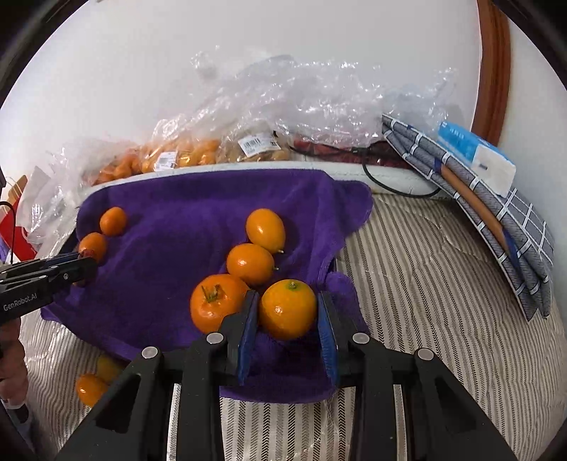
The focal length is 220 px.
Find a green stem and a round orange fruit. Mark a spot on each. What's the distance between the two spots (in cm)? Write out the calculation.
Green stem: at (213, 297), depth ~ 11.6 cm
Round orange fruit: at (288, 309), depth ~ 10.1 cm
Offset in the image plane ~ 4.2 cm
Depth offset = 11.6 - 10.1 = 1.5 cm
Total distance = sqrt(offset in the image plane**2 + depth offset**2) = sqrt(4.2**2 + 1.5**2) = 4.5 cm
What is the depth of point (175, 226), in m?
0.223
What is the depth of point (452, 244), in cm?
19.4
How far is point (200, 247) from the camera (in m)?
0.198
